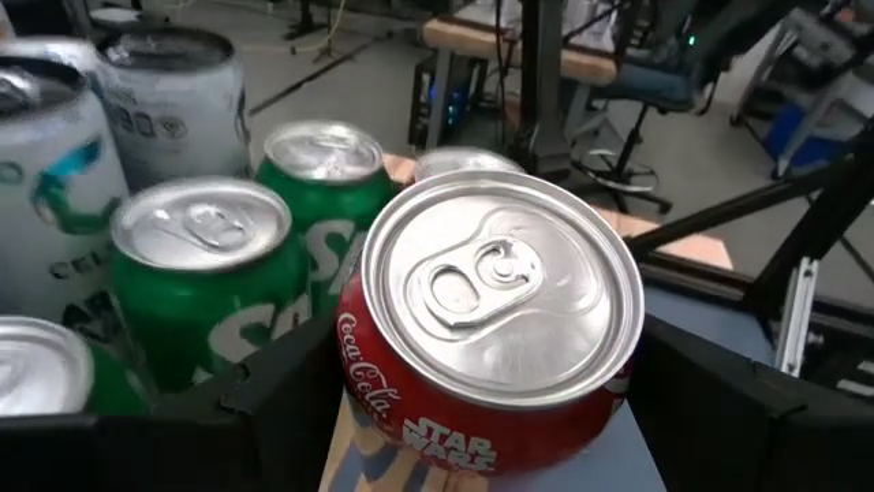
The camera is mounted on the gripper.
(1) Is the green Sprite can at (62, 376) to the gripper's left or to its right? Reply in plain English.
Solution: Easy: left.
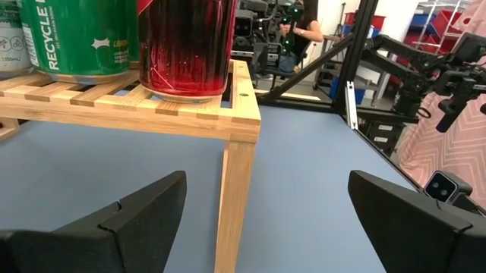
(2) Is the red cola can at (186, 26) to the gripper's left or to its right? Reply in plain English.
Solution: Easy: left.
